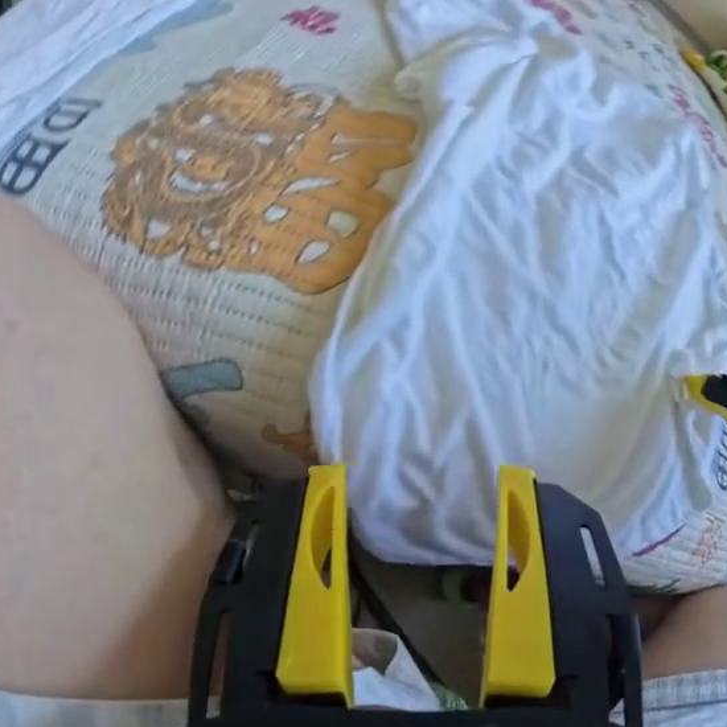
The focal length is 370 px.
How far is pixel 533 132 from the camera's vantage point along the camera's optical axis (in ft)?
0.934

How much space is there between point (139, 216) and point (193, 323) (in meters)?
0.079

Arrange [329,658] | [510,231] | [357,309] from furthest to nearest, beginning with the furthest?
[510,231] > [357,309] > [329,658]

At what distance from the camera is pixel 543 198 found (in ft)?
0.869

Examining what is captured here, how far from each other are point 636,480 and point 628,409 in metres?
0.062

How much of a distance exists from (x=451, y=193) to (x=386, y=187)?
0.047m

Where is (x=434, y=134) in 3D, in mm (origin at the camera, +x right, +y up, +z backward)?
(39, 150, -219)

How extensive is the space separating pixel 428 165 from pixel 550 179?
134 mm

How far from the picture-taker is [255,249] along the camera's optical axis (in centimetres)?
21.1

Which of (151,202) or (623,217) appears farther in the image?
(623,217)

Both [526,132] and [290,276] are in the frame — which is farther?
[526,132]

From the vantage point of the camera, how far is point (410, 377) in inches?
8.40

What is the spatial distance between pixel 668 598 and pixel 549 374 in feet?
1.230

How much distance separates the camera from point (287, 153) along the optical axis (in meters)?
0.230

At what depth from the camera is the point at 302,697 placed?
0.163 ft

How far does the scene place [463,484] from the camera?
0.220 m

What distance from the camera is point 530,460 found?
226 millimetres

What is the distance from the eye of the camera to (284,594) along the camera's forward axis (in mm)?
70

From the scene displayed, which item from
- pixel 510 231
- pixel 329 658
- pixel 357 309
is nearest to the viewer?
pixel 329 658

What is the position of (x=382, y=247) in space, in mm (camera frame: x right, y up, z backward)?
(9, 62, -198)

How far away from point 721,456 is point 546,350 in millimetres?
285

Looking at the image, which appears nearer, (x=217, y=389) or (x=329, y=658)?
(x=329, y=658)

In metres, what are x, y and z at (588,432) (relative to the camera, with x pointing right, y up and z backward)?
(0.168, -0.045, -0.241)
